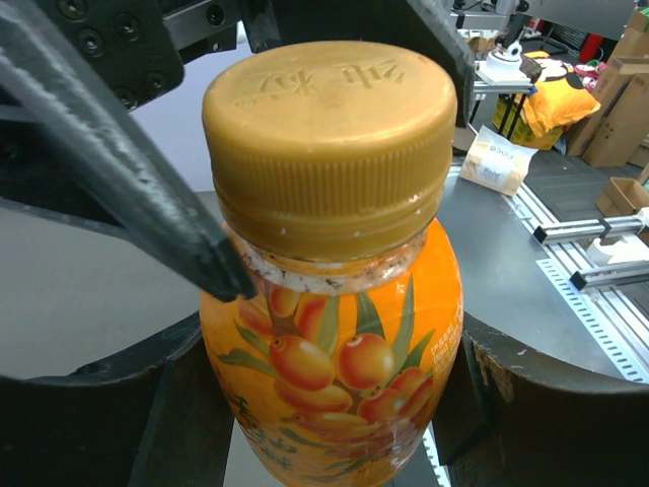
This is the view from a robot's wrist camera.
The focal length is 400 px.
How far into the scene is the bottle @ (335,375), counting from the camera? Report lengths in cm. 7.5 centimetres, roughly.
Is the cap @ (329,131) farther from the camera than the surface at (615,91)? No.
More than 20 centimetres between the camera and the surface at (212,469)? No.
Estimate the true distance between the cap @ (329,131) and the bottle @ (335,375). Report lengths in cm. It comes to 4.6 centimetres.
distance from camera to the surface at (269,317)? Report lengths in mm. About 74 millimetres.
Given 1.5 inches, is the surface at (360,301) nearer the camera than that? No.
